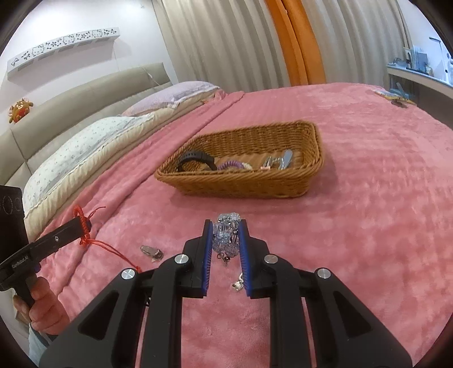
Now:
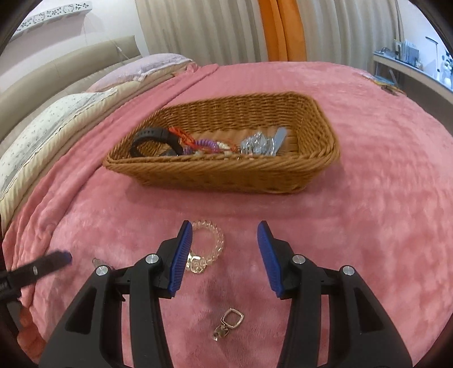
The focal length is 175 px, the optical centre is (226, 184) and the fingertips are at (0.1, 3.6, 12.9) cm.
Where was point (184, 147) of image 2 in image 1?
[218, 166]
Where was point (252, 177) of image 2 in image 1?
[265, 185]
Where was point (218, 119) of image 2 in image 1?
[244, 145]
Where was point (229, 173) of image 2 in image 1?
[249, 182]
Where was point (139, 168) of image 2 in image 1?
[186, 179]
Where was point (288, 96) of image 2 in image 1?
[296, 124]
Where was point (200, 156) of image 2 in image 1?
[230, 170]
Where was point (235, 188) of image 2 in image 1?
[255, 195]
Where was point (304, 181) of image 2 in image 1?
[300, 186]
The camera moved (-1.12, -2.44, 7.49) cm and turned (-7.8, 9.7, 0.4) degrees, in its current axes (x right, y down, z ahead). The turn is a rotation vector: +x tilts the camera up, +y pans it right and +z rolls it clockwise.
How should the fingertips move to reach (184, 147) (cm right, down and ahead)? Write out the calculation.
Match in image 1: (218, 166)
Lens distortion: small
With the camera's turn undone = (218, 166) rotated by (7.8, -9.7, -0.4) degrees = (187, 141)
Shift in y = 141 - 147 = -6 px, too small to triangulate
Depth by eye ~ 22.1 cm
Right of the camera ~ -5.4 cm
Down from the camera ~ -4.8 cm
From the fingertips = (right, down, depth) - fingertips = (-5.4, -4.8, 22.1) - (0.1, 3.6, 12.9) = (-5.5, -8.4, 9.2) cm
Would closing now pinch that exact spot? no
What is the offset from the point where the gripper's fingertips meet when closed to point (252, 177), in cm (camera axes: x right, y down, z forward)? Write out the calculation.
Match in image 1: (265, 185)
Lens distortion: small
With the camera's turn undone = (265, 185) rotated by (7.8, -9.7, -0.4) degrees = (235, 161)
Shift in x = 235 - 252 = -17 px
Pixels from centre = 235 - 226 = 9 px
Depth = (focal length * move right - pixels from centre * move ahead) / shift = (175 * (-1.12) - 9 * 7.49) / (-17) = (-196 - 67.41) / (-17) = -263.41 / (-17) = 15.5 cm
Right of the camera = (x - centre x) * depth / focal length = (252 - 226) * 15.5 / 175 = 2.3 cm
Down from the camera = (y - centre y) * depth / focal length = (177 - 184) * 15.5 / 175 = -0.6 cm
From the fingertips = (right, down, depth) - fingertips = (2.3, -0.6, 15.5) - (0.1, 3.6, 12.9) = (2.2, -4.2, 2.6) cm
Would closing now pinch that exact spot? no
